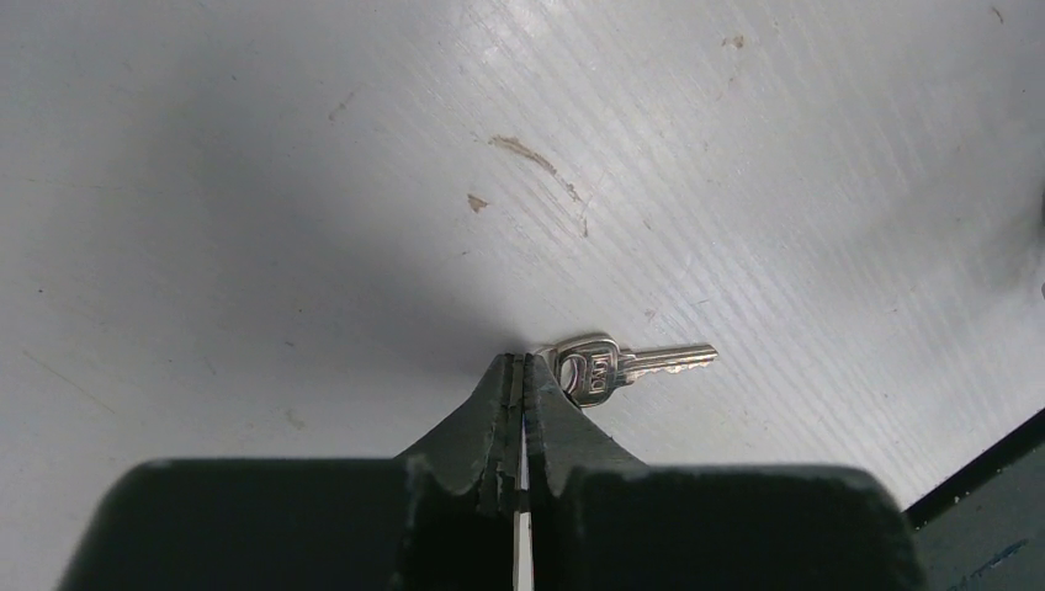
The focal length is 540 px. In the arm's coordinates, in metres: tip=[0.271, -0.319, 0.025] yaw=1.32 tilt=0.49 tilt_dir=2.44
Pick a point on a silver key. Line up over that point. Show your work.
Silver key: pixel (616, 365)
Where the gripper would land: (522, 364)
Offset right in the picture ≈ 0.028 m
Offset up in the picture ≈ -0.003 m
Picture right, in the arm's axes = (cos(yaw), sin(yaw)) = (cos(1.32), sin(1.32)) = (0.248, 0.969)
Picture up, in the arm's axes = (-sin(yaw), cos(yaw)) = (-0.969, 0.248)
Move = offset right × picture right + offset up × picture up = 0.028 × (0.248, 0.969) + (-0.003) × (-0.969, 0.248) = (0.010, 0.026) m
Goal = tip + move = (0.271, -0.319) + (0.010, 0.026) = (0.281, -0.293) m
Distance to move = √(0.010² + 0.026²) = 0.028 m
Lined up already (within 0.02 m)? 0.028 ≥ 0.02, so no
